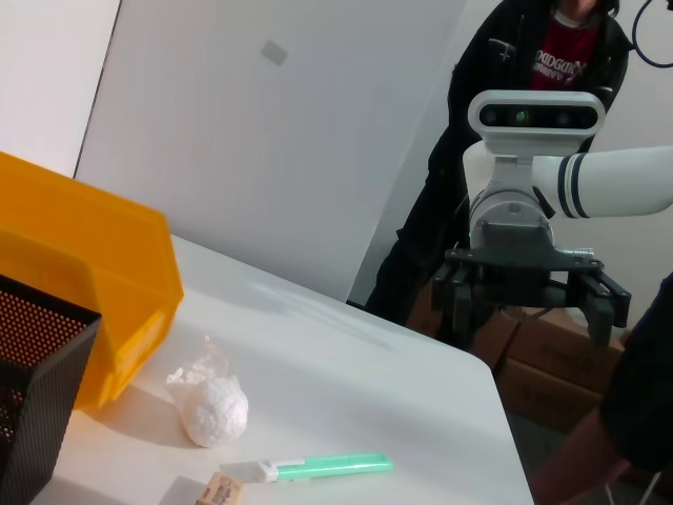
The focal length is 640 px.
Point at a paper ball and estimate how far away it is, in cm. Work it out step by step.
Pixel: (212, 404)
Edge pixels: (178, 408), (237, 379)
Size in the image = sqrt((237 - 178)^2 + (408 - 379)^2) = 66 px
Actual size: about 4.6 cm
Distance = focal length * actual size / size in the image = 640 * 4.6 / 66 = 44.6 cm
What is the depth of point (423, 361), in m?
0.75
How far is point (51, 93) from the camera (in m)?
0.72
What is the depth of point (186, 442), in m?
0.45
